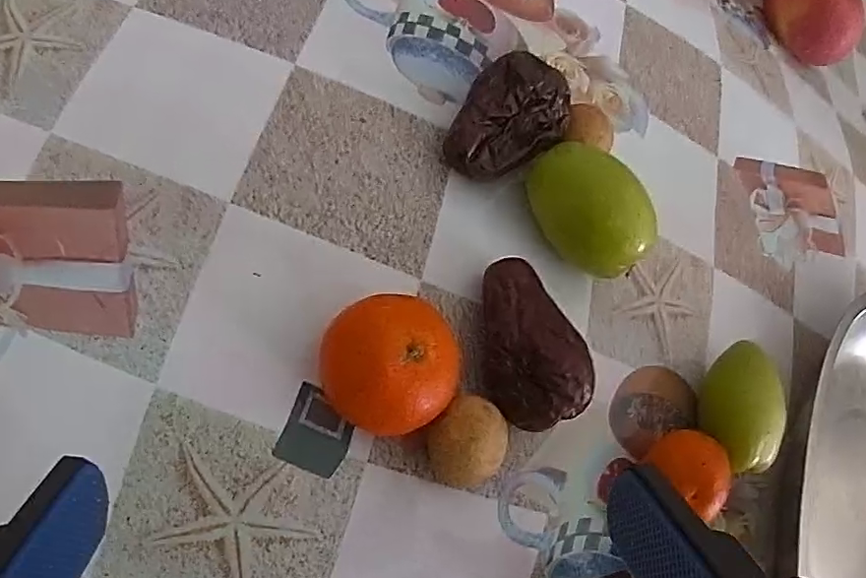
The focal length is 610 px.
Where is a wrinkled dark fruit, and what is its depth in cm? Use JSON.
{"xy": [536, 371], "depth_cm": 17.0}
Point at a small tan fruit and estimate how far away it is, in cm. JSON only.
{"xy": [465, 442], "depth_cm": 16.3}
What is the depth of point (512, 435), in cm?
19.2
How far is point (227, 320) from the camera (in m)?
0.178
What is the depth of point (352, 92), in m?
0.213
